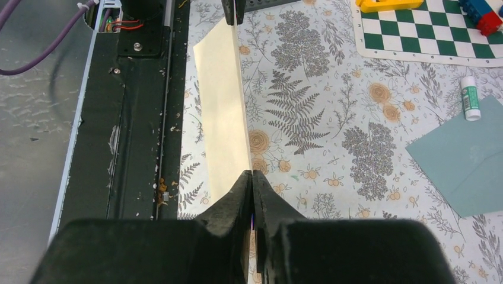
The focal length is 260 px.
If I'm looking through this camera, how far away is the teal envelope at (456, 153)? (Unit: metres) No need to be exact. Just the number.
0.42
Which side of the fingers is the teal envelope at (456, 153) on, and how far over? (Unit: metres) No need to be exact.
right by 0.33
